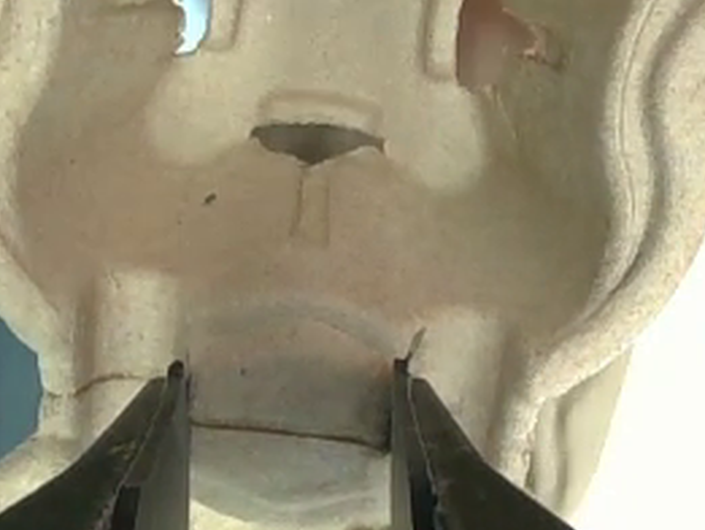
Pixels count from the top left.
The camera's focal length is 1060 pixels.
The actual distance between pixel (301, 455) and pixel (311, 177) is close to 4.4 cm.
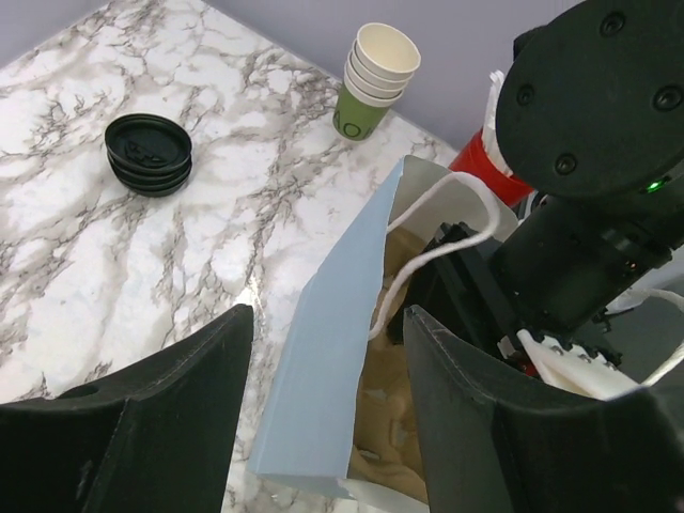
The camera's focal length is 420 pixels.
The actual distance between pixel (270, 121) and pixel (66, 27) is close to 30.8 cm.
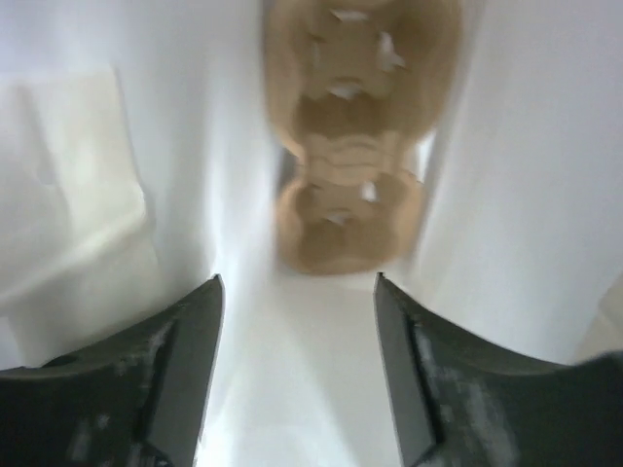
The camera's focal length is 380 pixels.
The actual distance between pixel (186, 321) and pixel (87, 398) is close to 4.6 cm.
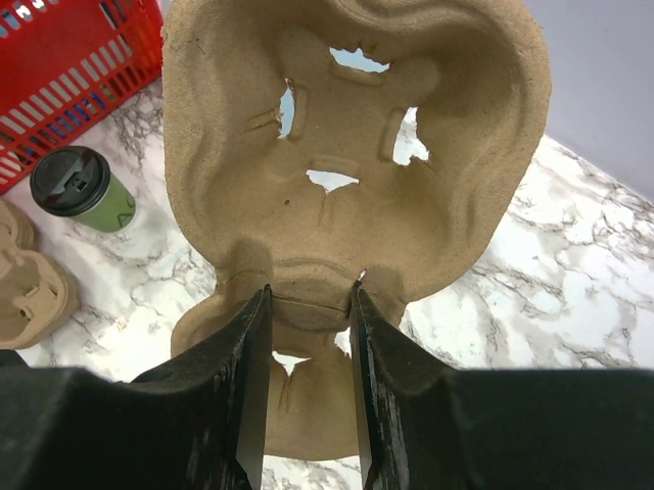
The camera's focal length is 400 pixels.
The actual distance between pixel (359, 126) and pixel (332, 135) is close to 1.0 cm.
